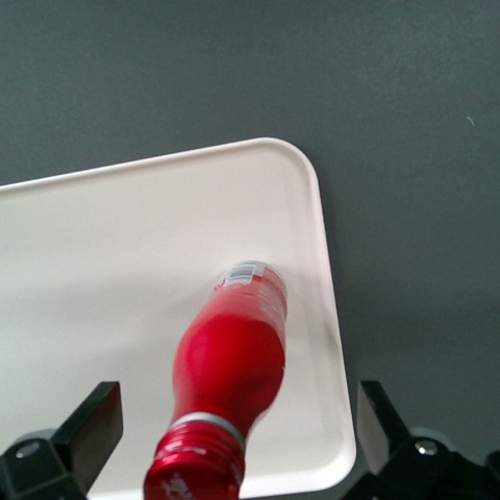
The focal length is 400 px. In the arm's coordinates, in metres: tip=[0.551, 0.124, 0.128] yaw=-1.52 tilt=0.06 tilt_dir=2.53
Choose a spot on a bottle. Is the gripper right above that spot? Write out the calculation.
Bottle: at (229, 356)
Spot straight below the gripper: (235, 388)
Error right in the image: about 0.000 m
Error up in the image: about 0.017 m
Image right, in the arm's axes = (cos(yaw), sin(yaw)) = (cos(-1.52), sin(-1.52)) = (0.051, -0.999)
Image up, in the arm's axes = (-sin(yaw), cos(yaw)) = (0.999, 0.051)
Move = error right * image right + error up * image up = 0.000 * (0.051, -0.999) + 0.017 * (0.999, 0.051) = (0.017, 0.001) m
New position = tip + move = (0.551, 0.124) + (0.017, 0.001) = (0.568, 0.125) m
Length of the move = sqrt(0.017^2 + 0.001^2) = 0.017 m
Lined up (within 0.02 m)? 0.017 < 0.02, so yes
